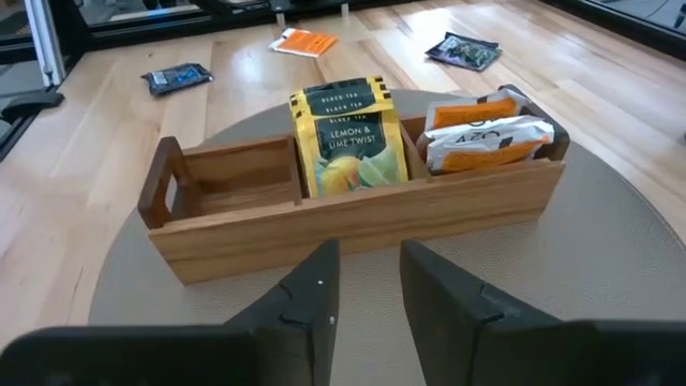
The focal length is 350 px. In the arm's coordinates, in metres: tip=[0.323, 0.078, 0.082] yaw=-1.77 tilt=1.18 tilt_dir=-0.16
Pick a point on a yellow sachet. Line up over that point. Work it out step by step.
Yellow sachet: pixel (348, 144)
Going straight down, the gripper lands at: (377, 372)
Error right in the image: about -0.009 m
Error up in the image: about 0.121 m
Image right, in the arm's axes = (cos(yaw), sin(yaw)) = (cos(-1.77), sin(-1.77)) = (-0.198, -0.980)
Image up, in the arm's axes = (-sin(yaw), cos(yaw)) = (0.980, -0.198)
Move = error right * image right + error up * image up = -0.009 * (-0.198, -0.980) + 0.121 * (0.980, -0.198) = (0.120, -0.015) m
Target = tip + move = (0.323, 0.078) + (0.120, -0.015) = (0.443, 0.063) m
Distance to move = sqrt(0.120^2 + (-0.015)^2) = 0.121 m
Already lined up (within 0.02 m)? 0.121 >= 0.02, so no
